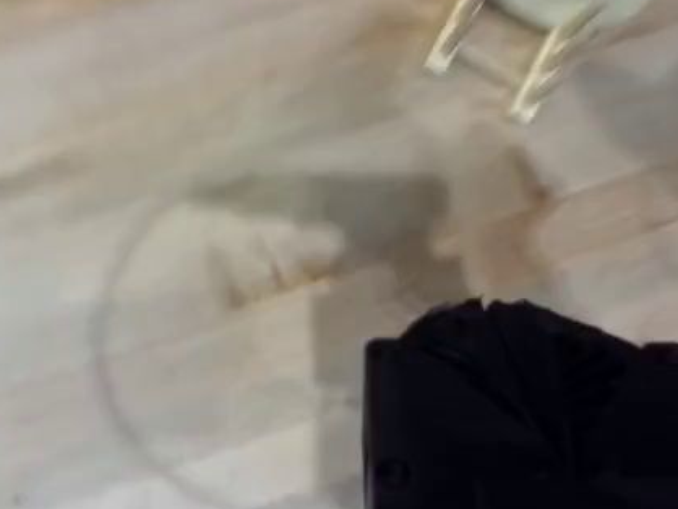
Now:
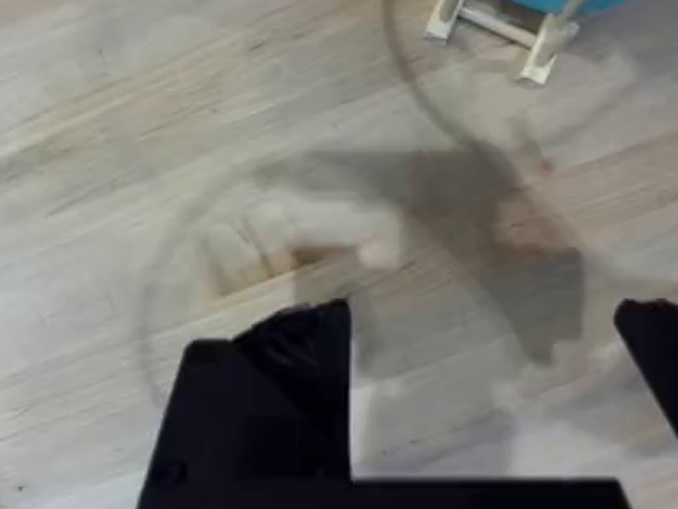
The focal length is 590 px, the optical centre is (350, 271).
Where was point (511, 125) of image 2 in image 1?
[508, 155]
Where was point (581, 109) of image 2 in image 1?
[571, 143]
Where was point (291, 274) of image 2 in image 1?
[304, 289]
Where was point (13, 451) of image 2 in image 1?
[12, 464]
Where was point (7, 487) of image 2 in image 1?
[3, 500]
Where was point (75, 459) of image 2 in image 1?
[76, 472]
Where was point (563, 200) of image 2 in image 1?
[554, 226]
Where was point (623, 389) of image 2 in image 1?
hidden
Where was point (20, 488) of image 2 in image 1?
[17, 501]
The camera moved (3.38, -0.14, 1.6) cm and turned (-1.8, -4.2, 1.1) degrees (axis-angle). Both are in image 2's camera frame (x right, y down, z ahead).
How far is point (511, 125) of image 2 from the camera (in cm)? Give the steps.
Match in image 1: (508, 155)
Lens distortion: small
With the camera's turn undone = (508, 155) rotated by (1.8, 4.2, -1.1) degrees = (554, 129)
Disparity in x = 554 - 511 = 43 px
Pixels from centre = 554 - 350 = 204 px
Depth = (focal length * move right - pixels from centre * move ahead) / disparity = (590 * 3.38 - 204 * 1.6) / 43 = (1994.2 - 326.4) / 43 = 1667.8 / 43 = 38.8 cm
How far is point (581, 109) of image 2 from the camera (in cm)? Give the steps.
Match in image 1: (571, 143)
Lens distortion: small
With the camera's turn undone = (571, 143) rotated by (1.8, 4.2, -1.1) degrees = (621, 114)
Disparity in x = 621 - 581 = 40 px
Pixels from centre = 621 - 350 = 271 px
Depth = (focal length * move right - pixels from centre * move ahead) / disparity = (590 * 3.38 - 271 * 1.6) / 40 = (1994.2 - 433.6) / 40 = 1560.6 / 40 = 39.0 cm
